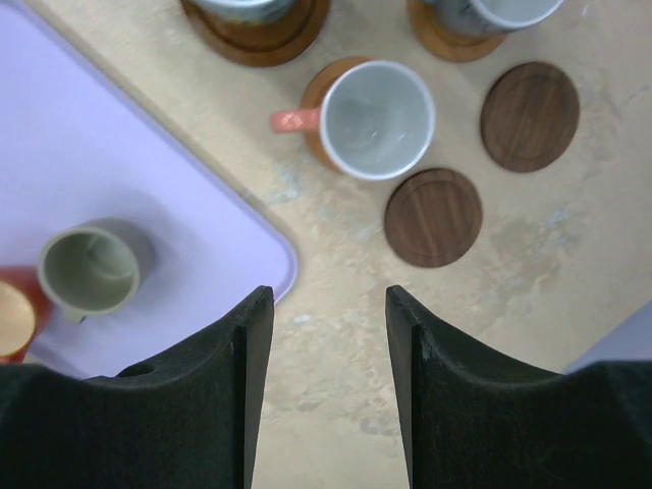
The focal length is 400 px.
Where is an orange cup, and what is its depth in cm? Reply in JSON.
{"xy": [25, 308], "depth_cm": 27.8}
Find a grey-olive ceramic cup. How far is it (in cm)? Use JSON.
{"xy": [96, 264], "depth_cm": 32.2}
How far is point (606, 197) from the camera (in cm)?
37.7
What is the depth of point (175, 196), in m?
0.323
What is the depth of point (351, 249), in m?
0.358
